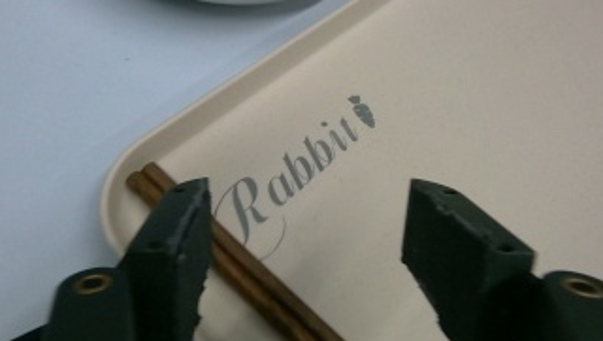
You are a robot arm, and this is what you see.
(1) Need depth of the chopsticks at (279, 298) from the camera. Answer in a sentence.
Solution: The depth of the chopsticks at (279, 298) is 5.9 inches.
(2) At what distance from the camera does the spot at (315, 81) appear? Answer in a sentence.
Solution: Relative to the camera, the spot at (315, 81) sits at a depth of 8.4 inches.
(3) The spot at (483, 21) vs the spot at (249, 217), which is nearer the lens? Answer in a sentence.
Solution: Comparing the spot at (483, 21) with the spot at (249, 217), the nearer to the camera is the spot at (249, 217).
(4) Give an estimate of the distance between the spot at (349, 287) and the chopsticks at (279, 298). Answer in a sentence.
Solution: The estimated distance from the chopsticks at (279, 298) to the spot at (349, 287) is 1.1 inches.
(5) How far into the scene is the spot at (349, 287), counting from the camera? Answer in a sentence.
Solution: The distance between the lens and the spot at (349, 287) is 6.2 inches.
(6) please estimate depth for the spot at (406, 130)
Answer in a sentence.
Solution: The spot at (406, 130) lies at roughly 8.0 inches from the camera.
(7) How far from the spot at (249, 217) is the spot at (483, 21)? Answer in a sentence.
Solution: The estimated distance from the spot at (249, 217) to the spot at (483, 21) is 7.6 inches.
